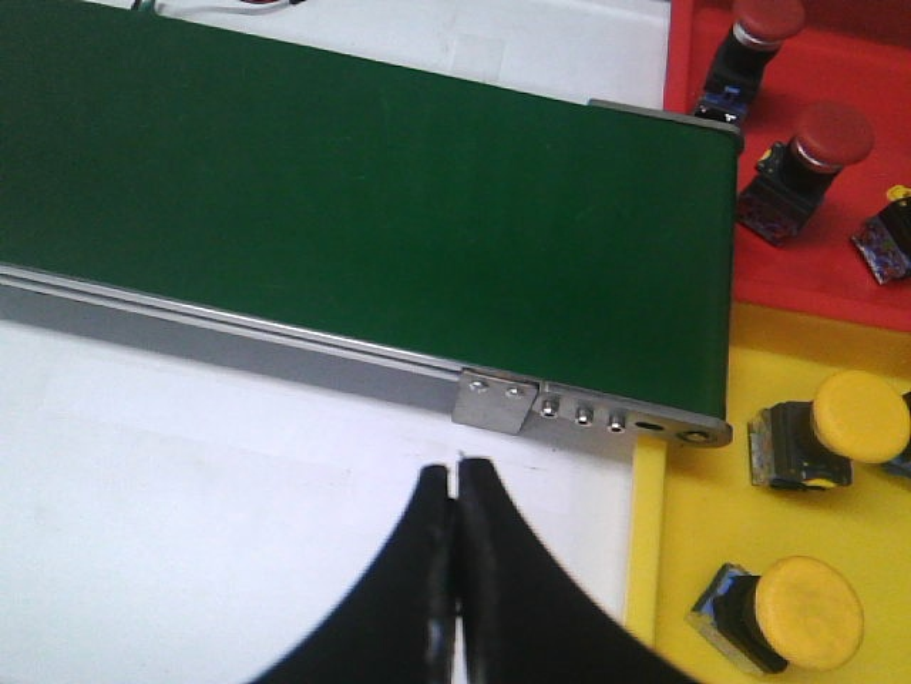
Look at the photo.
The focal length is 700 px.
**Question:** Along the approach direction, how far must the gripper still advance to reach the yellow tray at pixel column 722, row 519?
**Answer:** 18.6 cm

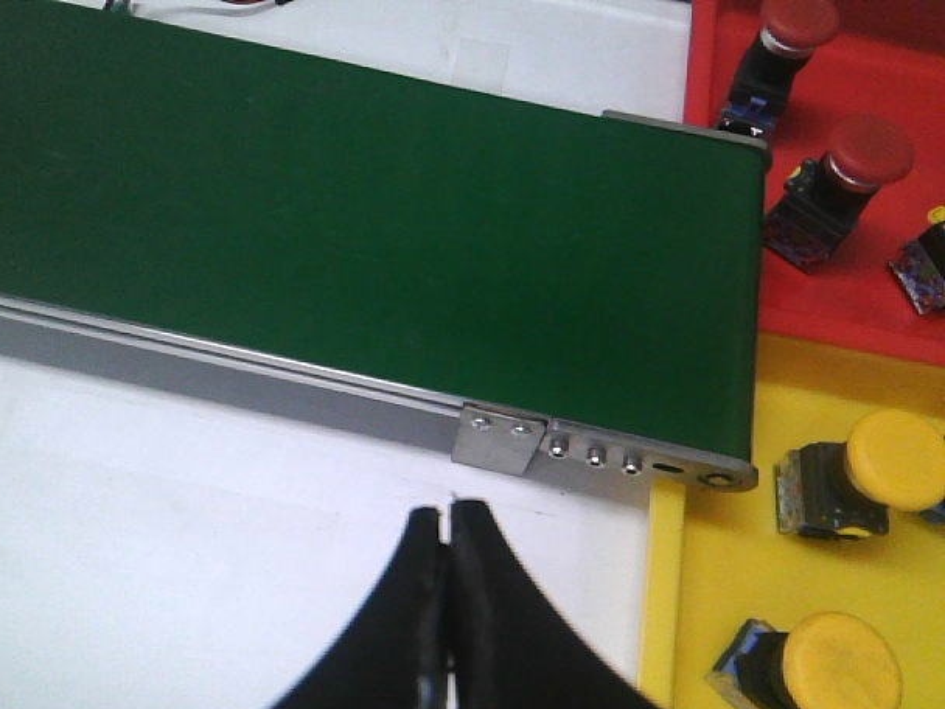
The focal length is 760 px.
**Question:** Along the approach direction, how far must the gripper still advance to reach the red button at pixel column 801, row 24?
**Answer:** 30.8 cm

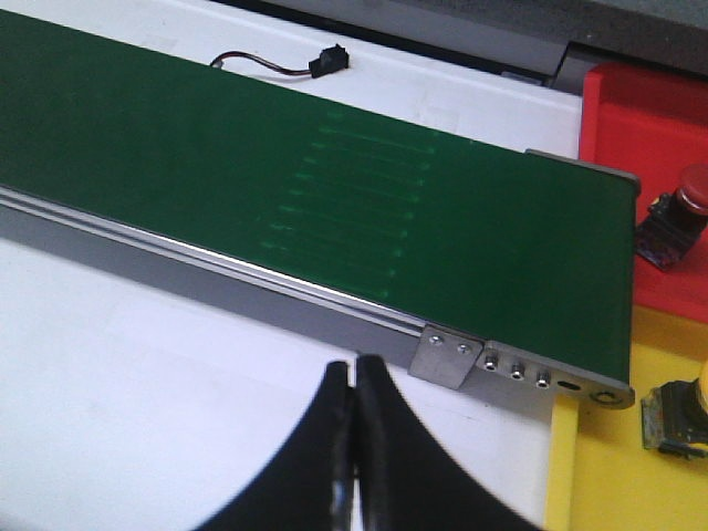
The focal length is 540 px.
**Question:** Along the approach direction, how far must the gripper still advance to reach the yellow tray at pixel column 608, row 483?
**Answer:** 15.7 cm

